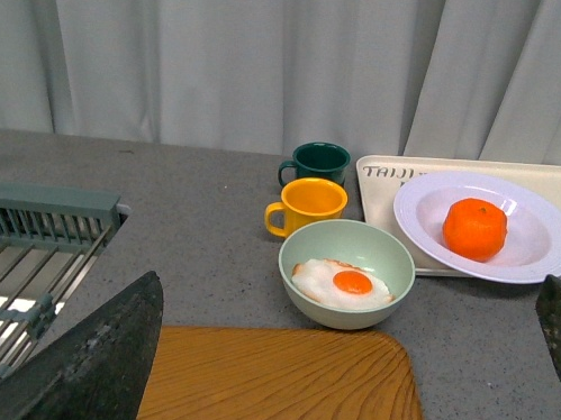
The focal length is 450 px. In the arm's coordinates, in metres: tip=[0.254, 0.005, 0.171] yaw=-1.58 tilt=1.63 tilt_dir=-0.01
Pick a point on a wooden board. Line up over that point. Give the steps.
Wooden board: at (279, 401)
Spot straight below the gripper: below the image
Offset right in the image ≈ -0.025 m
Offset up in the image ≈ 0.170 m
Image right, in the arm's axes = (cos(yaw), sin(yaw)) = (cos(-1.58), sin(-1.58)) = (-0.009, -1.000)
Image up, in the arm's axes = (-sin(yaw), cos(yaw)) = (1.000, -0.009)
Move = offset right · image right + offset up · image up = -0.025 · (-0.009, -1.000) + 0.170 · (1.000, -0.009) = (0.170, 0.023) m
Target = tip + move = (0.254, 0.005) + (0.170, 0.023) = (0.424, 0.028) m
Distance to move = √(0.170² + 0.023²) = 0.172 m
Lined up before moving (within 0.02 m)? 0.172 ≥ 0.02, so no
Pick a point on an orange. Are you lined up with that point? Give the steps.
Orange: at (476, 229)
Spot straight below the gripper: below the image
Offset right in the image ≈ 0.189 m
Offset up in the image ≈ 0.359 m
Image right, in the arm's axes = (cos(yaw), sin(yaw)) = (cos(-1.58), sin(-1.58)) = (-0.009, -1.000)
Image up, in the arm's axes = (-sin(yaw), cos(yaw)) = (1.000, -0.009)
Move = offset right · image right + offset up · image up = 0.189 · (-0.009, -1.000) + 0.359 · (1.000, -0.009) = (0.357, -0.192) m
Target = tip + move = (0.254, 0.005) + (0.357, -0.192) = (0.611, -0.187) m
Distance to move = √(0.357² + (-0.192)²) = 0.405 m
Lined up (within 0.02 m)? 0.405 ≥ 0.02, so no
